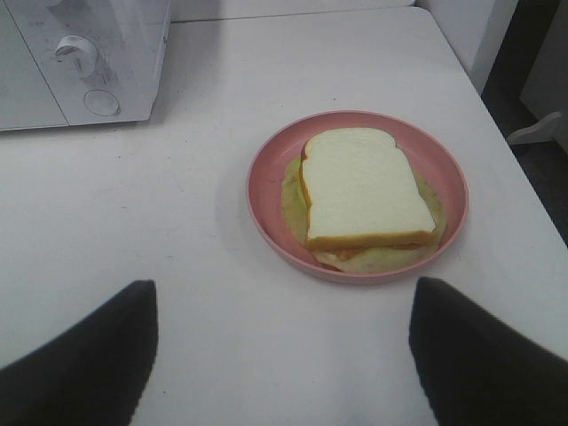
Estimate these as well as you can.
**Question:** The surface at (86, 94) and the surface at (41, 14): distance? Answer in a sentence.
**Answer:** Taking depth into account, the surface at (86, 94) and the surface at (41, 14) are 9.2 cm apart.

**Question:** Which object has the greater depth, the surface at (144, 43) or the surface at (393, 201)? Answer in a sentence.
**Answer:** Of the two, the surface at (144, 43) and the surface at (393, 201), the farther is the surface at (144, 43).

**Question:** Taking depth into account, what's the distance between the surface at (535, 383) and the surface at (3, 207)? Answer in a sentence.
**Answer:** Measured in 3D, the distance from the surface at (535, 383) to the surface at (3, 207) is 51.1 cm.

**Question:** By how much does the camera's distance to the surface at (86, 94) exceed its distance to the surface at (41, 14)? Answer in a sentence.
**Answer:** The depth of the surface at (86, 94) exceeds that of the surface at (41, 14) by 7.1 cm.

